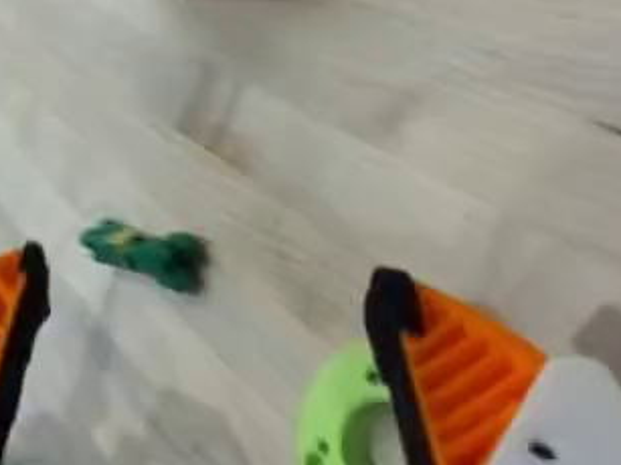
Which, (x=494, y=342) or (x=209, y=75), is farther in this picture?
(x=209, y=75)

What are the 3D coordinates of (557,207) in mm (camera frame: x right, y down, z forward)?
(92, -10, 299)

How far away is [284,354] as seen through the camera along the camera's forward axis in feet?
1.216

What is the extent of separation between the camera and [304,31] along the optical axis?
40.1 centimetres

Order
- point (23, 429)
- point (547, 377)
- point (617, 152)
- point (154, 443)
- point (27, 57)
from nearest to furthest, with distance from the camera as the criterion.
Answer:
point (547, 377)
point (617, 152)
point (154, 443)
point (23, 429)
point (27, 57)

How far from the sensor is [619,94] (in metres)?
0.291

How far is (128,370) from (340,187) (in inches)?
7.26

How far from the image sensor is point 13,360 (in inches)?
6.55

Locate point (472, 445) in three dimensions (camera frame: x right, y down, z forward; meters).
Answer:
(0.035, 0.047, 0.171)

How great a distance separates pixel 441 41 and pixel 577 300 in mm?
130

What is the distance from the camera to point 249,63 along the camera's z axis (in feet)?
1.394

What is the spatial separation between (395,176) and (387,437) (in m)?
0.116

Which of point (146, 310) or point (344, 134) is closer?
point (344, 134)

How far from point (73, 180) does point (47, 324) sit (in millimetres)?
107

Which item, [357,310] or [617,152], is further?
[357,310]

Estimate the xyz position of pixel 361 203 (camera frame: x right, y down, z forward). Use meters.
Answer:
(0.023, -0.014, 0.358)

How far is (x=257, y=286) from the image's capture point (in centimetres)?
39.1

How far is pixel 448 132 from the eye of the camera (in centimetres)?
33.5

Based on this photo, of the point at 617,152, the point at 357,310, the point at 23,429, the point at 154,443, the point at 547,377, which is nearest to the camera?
the point at 547,377

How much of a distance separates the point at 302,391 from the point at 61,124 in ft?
1.027

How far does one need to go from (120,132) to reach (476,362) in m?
0.368

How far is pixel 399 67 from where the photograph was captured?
357 millimetres

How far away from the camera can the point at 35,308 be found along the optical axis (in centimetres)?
17.9
